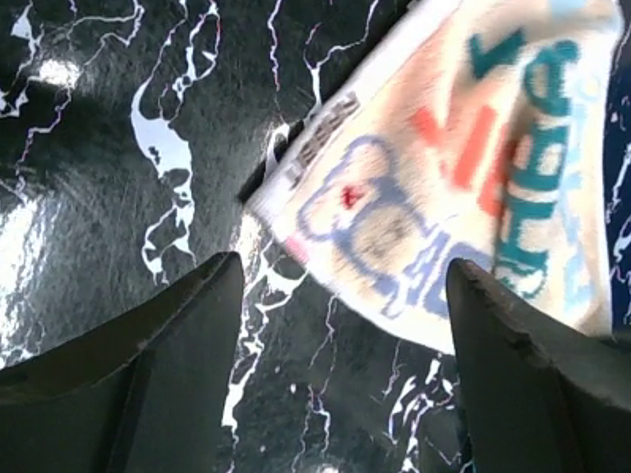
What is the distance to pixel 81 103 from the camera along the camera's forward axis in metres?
0.193

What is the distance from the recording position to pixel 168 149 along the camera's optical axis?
0.214 metres

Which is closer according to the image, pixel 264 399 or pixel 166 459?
pixel 166 459

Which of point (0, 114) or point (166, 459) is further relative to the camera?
point (0, 114)

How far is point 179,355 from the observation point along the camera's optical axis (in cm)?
9.9

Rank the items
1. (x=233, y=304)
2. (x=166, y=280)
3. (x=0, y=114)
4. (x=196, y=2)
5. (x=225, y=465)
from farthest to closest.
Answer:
1. (x=225, y=465)
2. (x=166, y=280)
3. (x=196, y=2)
4. (x=0, y=114)
5. (x=233, y=304)

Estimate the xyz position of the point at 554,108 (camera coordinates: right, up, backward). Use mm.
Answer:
(113, 60, -281)

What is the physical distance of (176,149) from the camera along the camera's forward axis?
0.215m

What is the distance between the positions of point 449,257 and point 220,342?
0.666 ft

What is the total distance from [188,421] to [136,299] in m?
0.127

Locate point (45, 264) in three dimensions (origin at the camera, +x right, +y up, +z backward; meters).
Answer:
(-0.086, -0.009, -0.203)

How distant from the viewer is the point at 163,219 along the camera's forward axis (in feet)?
0.726

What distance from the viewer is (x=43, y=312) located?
208 millimetres

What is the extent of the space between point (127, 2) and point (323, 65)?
7.8 cm

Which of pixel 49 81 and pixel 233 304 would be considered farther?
pixel 49 81

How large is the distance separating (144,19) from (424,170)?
5.41 inches

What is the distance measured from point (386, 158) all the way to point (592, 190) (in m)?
0.162

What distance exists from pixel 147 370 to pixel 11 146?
0.424 feet

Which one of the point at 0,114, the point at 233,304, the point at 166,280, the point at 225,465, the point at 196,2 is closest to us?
the point at 233,304

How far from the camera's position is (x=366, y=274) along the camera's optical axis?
0.914 feet

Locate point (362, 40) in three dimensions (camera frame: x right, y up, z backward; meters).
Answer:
(0.019, 0.080, -0.245)

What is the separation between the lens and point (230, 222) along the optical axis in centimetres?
23.7

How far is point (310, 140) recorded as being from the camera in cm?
24.4
